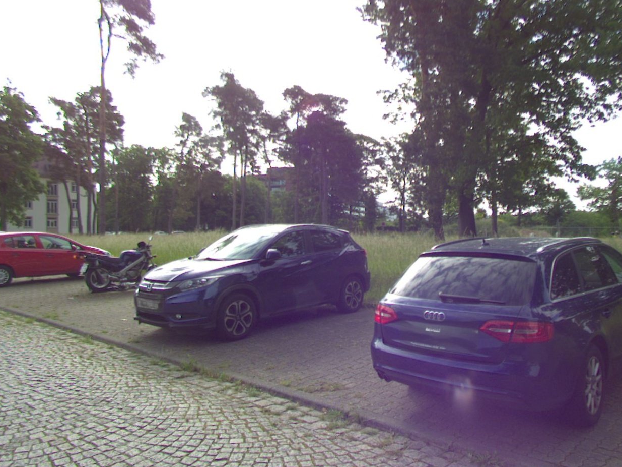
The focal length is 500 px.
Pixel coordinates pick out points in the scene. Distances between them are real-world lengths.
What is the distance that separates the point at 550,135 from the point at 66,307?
87.2ft

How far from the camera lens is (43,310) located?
10280 mm

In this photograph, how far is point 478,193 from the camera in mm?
27675

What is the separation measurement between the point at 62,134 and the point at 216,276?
85.2 meters

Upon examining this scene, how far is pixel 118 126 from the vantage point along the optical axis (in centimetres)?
5970

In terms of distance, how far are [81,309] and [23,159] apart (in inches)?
2434

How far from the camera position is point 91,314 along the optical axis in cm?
965

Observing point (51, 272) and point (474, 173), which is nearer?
point (51, 272)

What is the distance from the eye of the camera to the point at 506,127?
30682 millimetres

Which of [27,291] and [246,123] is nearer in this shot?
[27,291]

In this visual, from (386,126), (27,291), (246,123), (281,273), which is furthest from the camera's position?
(246,123)

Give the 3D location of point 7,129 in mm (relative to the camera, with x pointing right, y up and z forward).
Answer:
(-36473, 12254, 63474)

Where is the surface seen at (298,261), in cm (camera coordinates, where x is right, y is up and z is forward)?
(-19, -44, 794)

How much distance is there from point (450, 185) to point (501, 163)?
4836 millimetres

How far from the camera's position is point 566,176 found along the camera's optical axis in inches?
1147

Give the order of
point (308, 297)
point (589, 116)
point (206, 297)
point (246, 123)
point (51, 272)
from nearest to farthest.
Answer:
point (206, 297), point (308, 297), point (51, 272), point (589, 116), point (246, 123)

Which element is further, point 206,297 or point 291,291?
point 291,291

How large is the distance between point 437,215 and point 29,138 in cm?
5909

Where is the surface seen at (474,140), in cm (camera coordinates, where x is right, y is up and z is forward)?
(1088, 601, 3266)

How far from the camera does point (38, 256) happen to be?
14972 millimetres

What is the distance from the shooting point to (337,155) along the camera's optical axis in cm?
6002

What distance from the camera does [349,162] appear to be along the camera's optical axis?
215 feet

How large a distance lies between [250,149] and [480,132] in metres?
40.5
